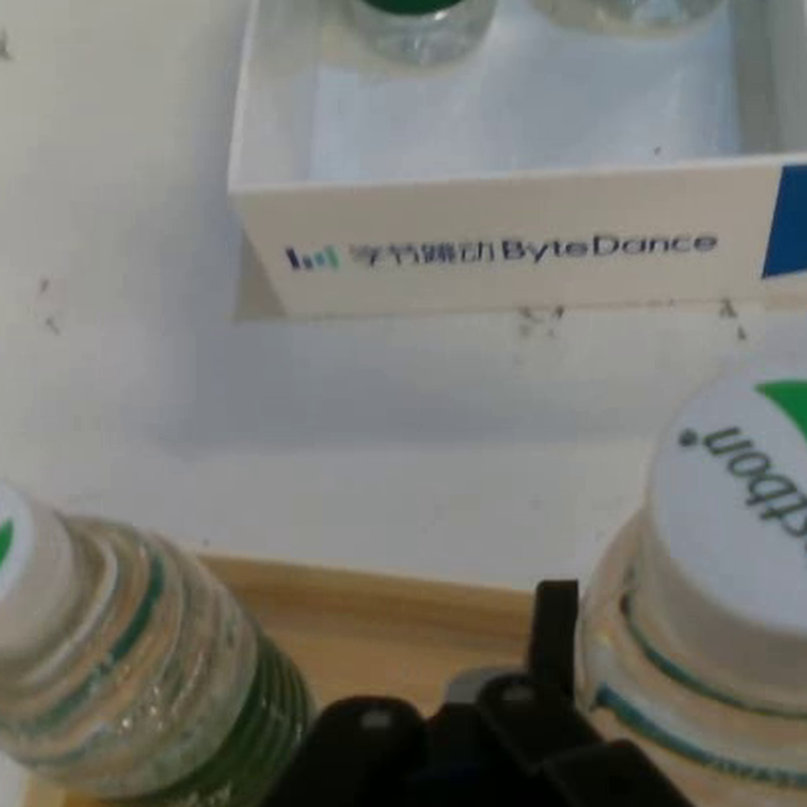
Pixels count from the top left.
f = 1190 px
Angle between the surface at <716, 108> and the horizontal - 1 degree
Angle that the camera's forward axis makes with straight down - 29 degrees
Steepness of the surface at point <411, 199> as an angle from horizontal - 90 degrees
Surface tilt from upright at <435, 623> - 88 degrees
